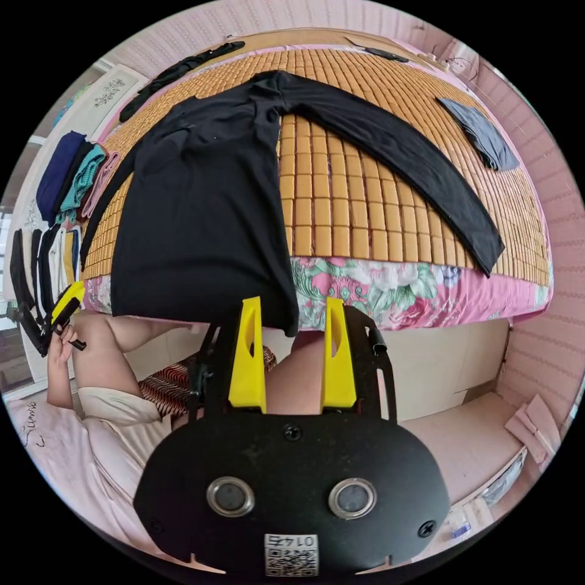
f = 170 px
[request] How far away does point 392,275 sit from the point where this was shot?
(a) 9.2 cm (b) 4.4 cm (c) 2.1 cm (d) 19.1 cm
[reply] d
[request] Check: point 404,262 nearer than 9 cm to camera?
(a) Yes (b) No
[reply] b
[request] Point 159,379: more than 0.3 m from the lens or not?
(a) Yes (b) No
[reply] a
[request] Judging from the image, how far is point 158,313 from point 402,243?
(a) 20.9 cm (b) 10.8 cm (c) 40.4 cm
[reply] c
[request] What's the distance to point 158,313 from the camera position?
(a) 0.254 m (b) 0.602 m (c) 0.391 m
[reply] a
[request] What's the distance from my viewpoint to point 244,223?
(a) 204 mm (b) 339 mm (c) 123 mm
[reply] a
